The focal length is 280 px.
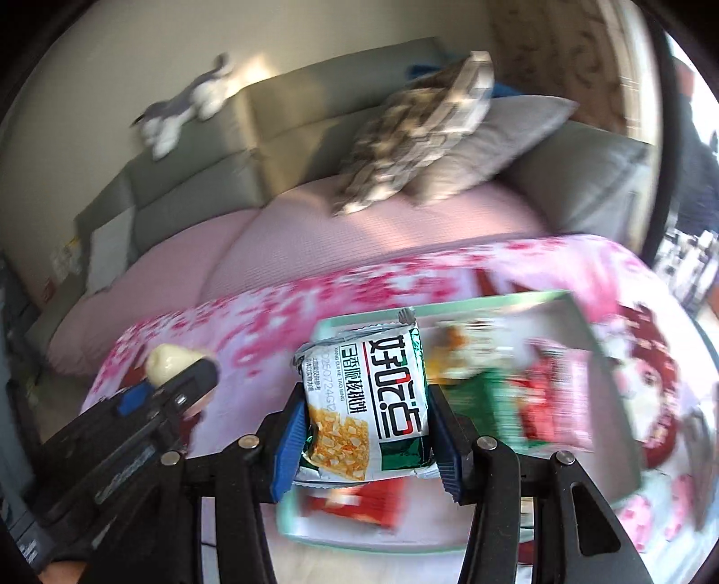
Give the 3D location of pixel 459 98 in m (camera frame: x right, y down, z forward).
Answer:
(0.149, -0.345, 0.314)

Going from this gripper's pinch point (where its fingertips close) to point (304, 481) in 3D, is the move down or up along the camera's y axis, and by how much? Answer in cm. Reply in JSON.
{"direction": "down", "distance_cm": 3.0}

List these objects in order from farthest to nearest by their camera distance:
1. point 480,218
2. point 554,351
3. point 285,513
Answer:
point 480,218
point 554,351
point 285,513

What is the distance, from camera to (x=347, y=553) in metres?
0.16

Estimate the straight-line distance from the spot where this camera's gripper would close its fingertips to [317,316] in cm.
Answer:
24.3

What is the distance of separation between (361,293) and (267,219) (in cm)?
43.9

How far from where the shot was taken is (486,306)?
28.2cm

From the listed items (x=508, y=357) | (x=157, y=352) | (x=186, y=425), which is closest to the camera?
(x=157, y=352)

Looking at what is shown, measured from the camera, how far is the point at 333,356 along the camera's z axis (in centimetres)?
10.3

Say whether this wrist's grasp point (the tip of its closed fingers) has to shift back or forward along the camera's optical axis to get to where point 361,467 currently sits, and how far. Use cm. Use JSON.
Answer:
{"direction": "back", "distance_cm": 3.6}

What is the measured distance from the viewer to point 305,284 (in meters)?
0.41

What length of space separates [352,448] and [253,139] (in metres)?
1.15

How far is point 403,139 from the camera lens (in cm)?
40.4

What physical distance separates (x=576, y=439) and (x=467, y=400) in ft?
0.35

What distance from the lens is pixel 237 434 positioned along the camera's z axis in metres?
0.26

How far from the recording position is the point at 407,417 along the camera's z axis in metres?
0.10

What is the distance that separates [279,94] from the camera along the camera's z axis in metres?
0.73

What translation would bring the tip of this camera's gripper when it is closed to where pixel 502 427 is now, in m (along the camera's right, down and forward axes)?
(0.091, 0.037, 0.029)

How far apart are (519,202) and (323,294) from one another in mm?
408

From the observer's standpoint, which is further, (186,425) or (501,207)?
(501,207)

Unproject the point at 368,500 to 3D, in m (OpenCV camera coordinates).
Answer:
(0.003, 0.136, 0.173)

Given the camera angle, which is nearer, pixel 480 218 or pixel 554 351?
pixel 554 351

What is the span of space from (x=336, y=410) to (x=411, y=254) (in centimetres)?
36.5

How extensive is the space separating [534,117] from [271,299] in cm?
58.7

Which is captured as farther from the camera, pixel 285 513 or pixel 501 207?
pixel 501 207

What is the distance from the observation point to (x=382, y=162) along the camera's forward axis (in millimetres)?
448

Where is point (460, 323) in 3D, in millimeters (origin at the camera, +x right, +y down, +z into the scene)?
(99, 6, 272)
